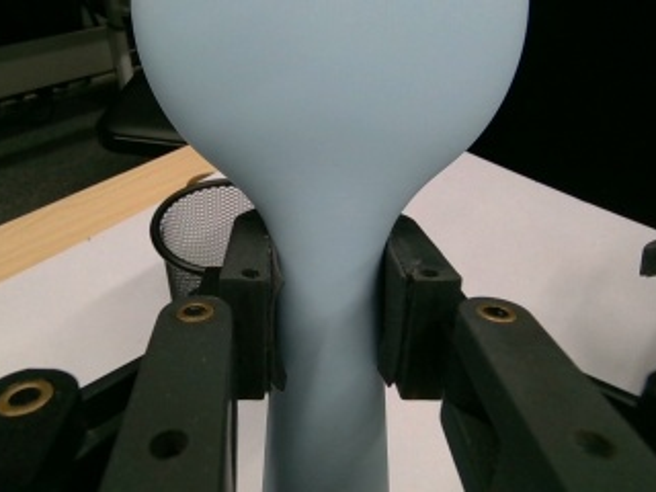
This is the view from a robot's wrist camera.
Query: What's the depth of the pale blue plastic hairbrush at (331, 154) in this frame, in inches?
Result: That's 3.2 in.
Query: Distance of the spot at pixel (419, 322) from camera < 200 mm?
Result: Yes
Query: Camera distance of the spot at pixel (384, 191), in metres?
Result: Its depth is about 0.088 m.
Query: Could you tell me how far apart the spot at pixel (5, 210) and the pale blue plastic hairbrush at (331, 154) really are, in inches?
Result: About 64.2 in apart.
